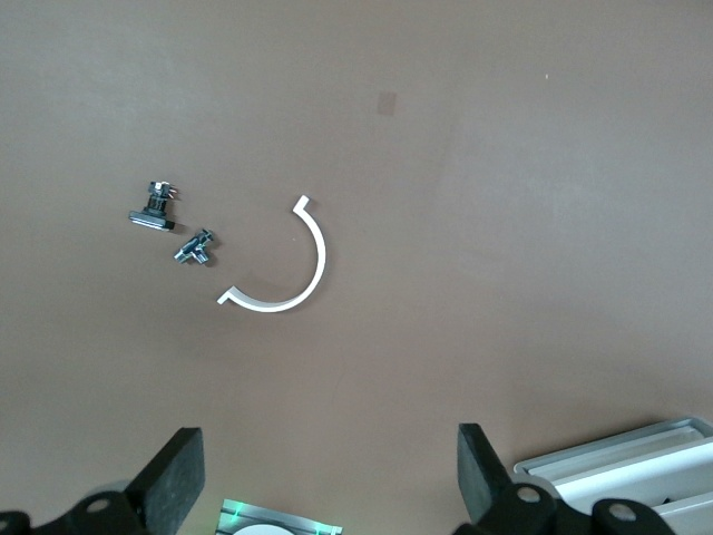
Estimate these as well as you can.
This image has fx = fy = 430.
- Distance from point (110, 85) to point (75, 119), in centimetres? Format: JSON
- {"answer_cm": 7}
- Does point (567, 181) fall at a range of less than 82 cm from the camera? Format: JSON
- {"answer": true}
- Is point (75, 119) more distant from the camera than 30 cm? Format: JSON
- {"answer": true}
- Tell me if point (277, 395) is nearer to the camera than 100 cm. Format: JSON
- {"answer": true}
